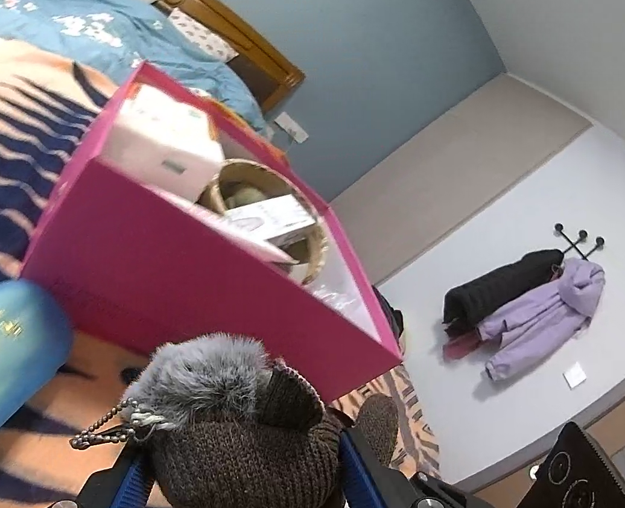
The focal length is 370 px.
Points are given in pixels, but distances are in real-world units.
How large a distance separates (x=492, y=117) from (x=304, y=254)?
239.2 cm

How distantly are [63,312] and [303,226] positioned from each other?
0.264 meters

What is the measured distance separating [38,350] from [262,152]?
12.86 inches

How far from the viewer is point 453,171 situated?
2.196m

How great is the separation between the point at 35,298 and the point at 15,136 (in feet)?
0.680

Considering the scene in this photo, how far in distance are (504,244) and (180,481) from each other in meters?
1.967

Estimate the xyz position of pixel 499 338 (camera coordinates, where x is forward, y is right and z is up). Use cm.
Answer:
(143.8, 82.0, -31.4)

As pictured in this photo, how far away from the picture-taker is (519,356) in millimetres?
1321

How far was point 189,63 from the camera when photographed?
1471mm

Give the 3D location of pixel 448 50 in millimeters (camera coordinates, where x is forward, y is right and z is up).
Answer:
(2207, 986, 1460)

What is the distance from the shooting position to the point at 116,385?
0.184 metres

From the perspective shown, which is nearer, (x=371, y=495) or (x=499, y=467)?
(x=371, y=495)

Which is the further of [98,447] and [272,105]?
[272,105]

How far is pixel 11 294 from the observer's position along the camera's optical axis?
0.431 ft

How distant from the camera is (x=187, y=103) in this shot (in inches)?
13.31

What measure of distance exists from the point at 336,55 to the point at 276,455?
2.428m

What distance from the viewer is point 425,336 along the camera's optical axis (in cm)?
176.2

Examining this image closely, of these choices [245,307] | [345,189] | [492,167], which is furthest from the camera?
[345,189]

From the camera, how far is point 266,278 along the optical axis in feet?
0.670

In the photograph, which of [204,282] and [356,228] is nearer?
[204,282]

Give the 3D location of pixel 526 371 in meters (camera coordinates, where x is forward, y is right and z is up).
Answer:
(1.363, 0.947, -0.435)

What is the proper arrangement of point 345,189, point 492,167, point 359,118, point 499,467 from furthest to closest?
point 345,189 > point 359,118 > point 492,167 > point 499,467

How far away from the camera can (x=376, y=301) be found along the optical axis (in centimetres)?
36.7
